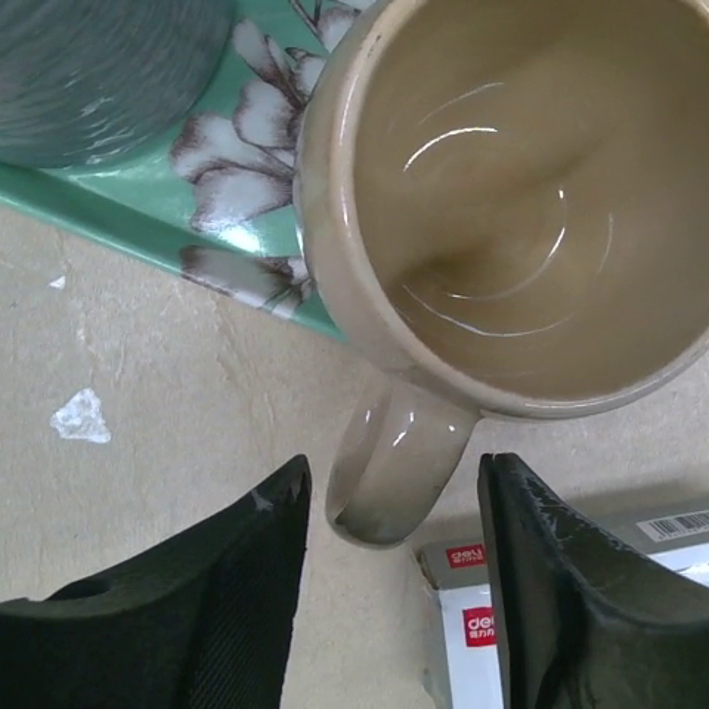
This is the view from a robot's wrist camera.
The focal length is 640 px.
Relative to the gripper, how far over to the left or right is the glazed beige ceramic mug at (477, 183)?
1.7 cm right.
Relative to the gripper, how far over to the left or right is the green flowered tray at (182, 206)?
6.9 cm left.
Relative to the gripper, how far over to the left or right is the grey mug at (43, 80)?
7.1 cm left.
Project the fingertip-to-green flowered tray at (182, 206) vector onto the approach axis: how long is it?
Approx. 7.8 cm.
How much reach is still needed along the approach axis to get level with the grey mug at (43, 80)?
Approx. 4.4 cm.
Is the gripper going to be short of the glazed beige ceramic mug at (477, 183) even after moving 2 cm in the direction it points?
Yes.
